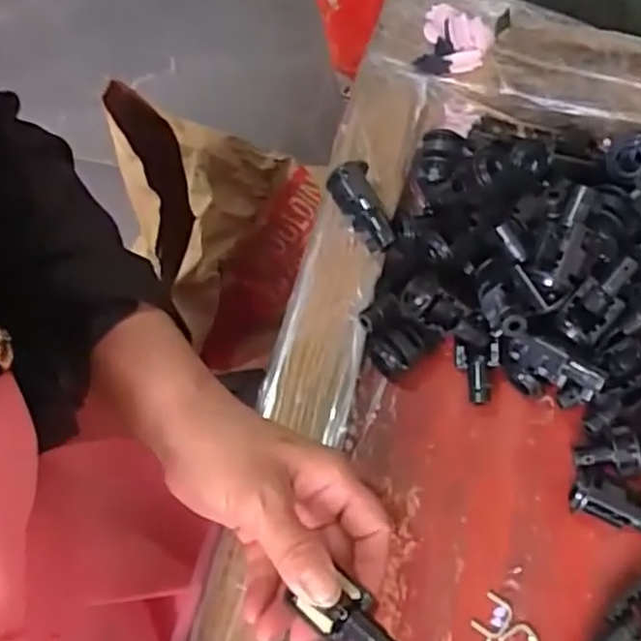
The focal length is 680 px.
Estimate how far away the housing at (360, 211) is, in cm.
38.9
